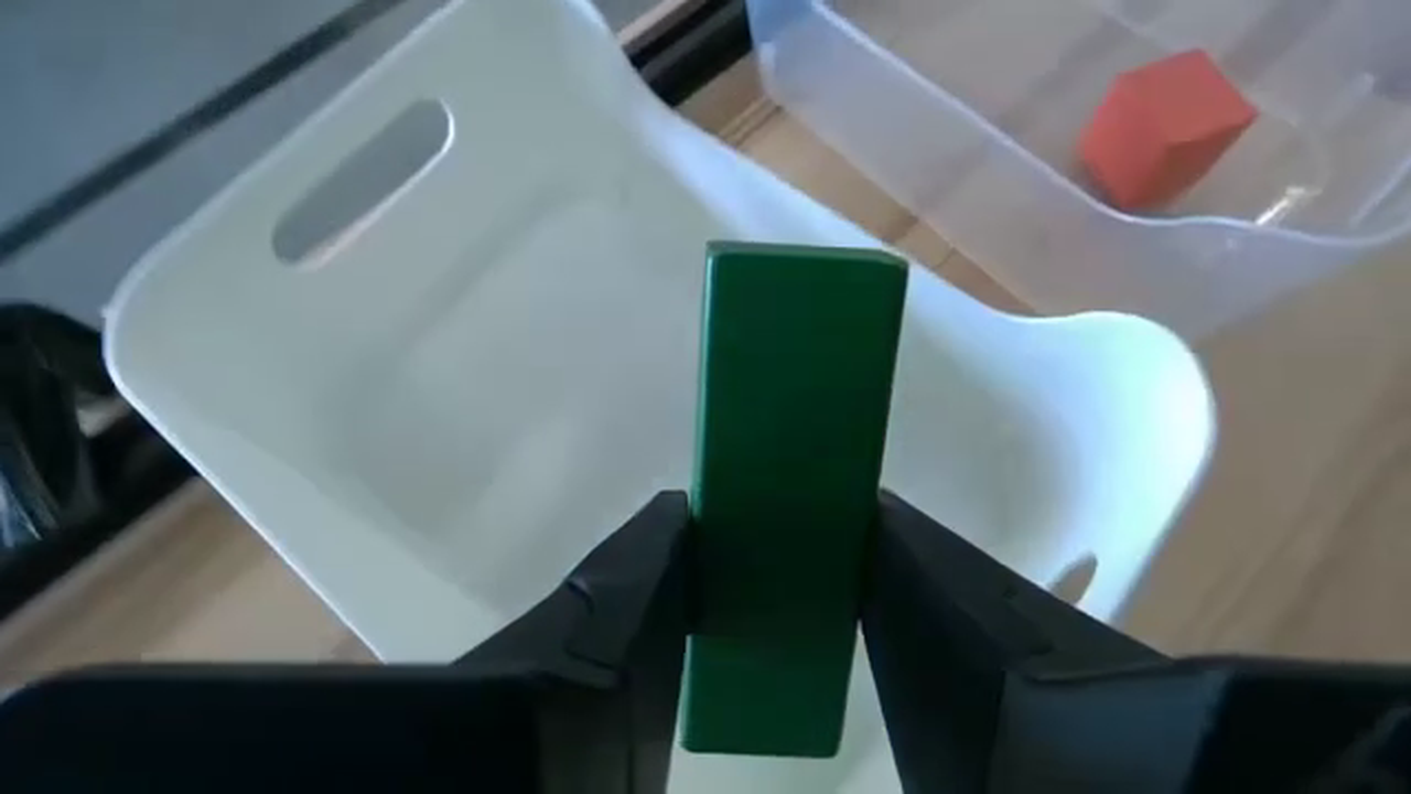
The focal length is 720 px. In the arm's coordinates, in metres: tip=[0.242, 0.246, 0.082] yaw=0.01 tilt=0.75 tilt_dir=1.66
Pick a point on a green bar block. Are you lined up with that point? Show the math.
Green bar block: at (801, 444)
Spot straight below the gripper: (777, 527)
Offset right in the image ≈ 0.003 m
Offset up in the image ≈ 0.006 m
Image right, in the arm's axes = (cos(yaw), sin(yaw)) = (cos(0.01), sin(0.01)) = (1.000, 0.010)
Image up, in the arm's axes = (-sin(yaw), cos(yaw)) = (-0.010, 1.000)
Move = offset right × image right + offset up × image up = 0.003 × (1.000, 0.010) + 0.006 × (-0.010, 1.000) = (0.003, 0.006) m
Target = tip + move = (0.242, 0.246) + (0.003, 0.006) = (0.245, 0.252) m
Length of the move = √(0.003² + 0.006²) = 0.007 m
Lined up (within 0.02 m)? 0.007 < 0.02, so yes
